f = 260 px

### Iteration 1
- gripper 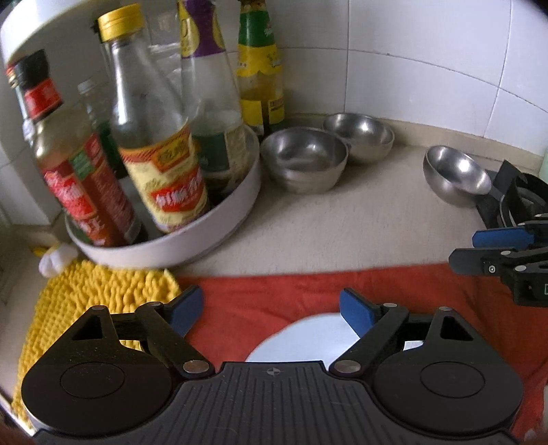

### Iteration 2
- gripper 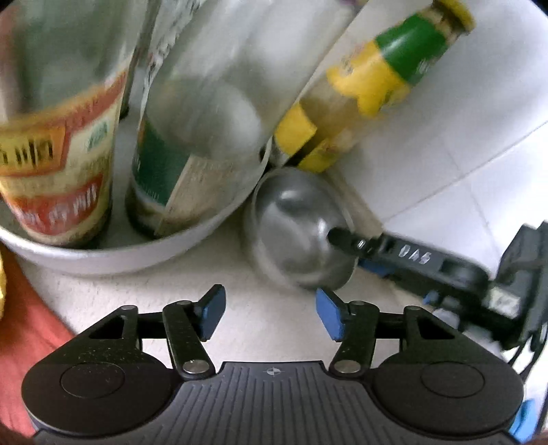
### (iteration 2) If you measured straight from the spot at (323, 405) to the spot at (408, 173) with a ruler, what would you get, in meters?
0.274

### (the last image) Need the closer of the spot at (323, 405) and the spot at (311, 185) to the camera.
spot at (323, 405)

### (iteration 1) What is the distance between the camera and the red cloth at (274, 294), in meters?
0.248

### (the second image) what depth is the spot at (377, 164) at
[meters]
0.266

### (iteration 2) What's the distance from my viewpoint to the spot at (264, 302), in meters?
0.215

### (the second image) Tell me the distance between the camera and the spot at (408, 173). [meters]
0.255

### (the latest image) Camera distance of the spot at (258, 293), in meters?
0.215

